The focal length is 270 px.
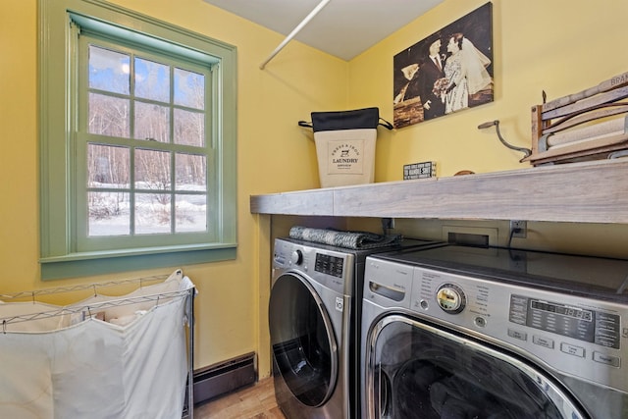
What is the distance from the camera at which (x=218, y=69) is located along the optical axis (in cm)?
162

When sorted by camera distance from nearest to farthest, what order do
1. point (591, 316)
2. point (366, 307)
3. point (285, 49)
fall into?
point (591, 316) → point (366, 307) → point (285, 49)

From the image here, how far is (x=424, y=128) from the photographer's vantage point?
5.37 ft

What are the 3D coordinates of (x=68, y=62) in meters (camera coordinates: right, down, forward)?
(-1.10, -0.66, 1.23)

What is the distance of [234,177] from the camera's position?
1.63m

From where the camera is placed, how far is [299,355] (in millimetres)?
1364

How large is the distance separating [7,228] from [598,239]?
7.70ft

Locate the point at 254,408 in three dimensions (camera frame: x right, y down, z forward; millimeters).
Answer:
(-319, 1071, 1470)

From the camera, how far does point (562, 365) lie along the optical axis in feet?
1.72

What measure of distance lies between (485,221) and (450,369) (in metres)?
0.88

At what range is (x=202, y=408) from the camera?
147 centimetres

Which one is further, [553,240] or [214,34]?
[214,34]

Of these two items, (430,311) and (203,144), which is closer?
(430,311)

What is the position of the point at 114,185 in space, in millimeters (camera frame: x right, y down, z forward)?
(-1002, -118, 1372)

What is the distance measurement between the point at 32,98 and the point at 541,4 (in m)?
2.21

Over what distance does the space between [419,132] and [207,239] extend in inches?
56.2

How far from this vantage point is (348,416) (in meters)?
1.00

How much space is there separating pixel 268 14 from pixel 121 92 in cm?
94

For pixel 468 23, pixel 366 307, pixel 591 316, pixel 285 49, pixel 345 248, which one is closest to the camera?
pixel 591 316

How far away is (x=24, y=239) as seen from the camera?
114 cm

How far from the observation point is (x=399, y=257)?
96 cm

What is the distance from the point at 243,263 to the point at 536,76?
1.75 metres
